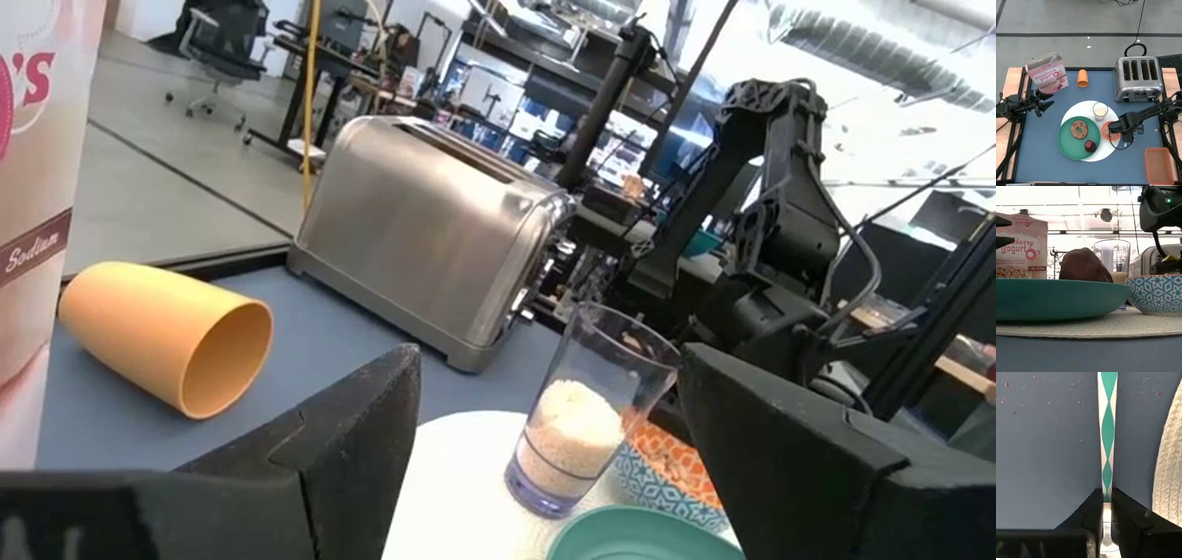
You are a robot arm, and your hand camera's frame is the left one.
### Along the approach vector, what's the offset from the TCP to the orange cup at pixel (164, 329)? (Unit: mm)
~170 mm

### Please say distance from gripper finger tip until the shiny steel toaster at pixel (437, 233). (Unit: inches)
~16.1 in

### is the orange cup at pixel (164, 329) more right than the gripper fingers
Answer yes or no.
no

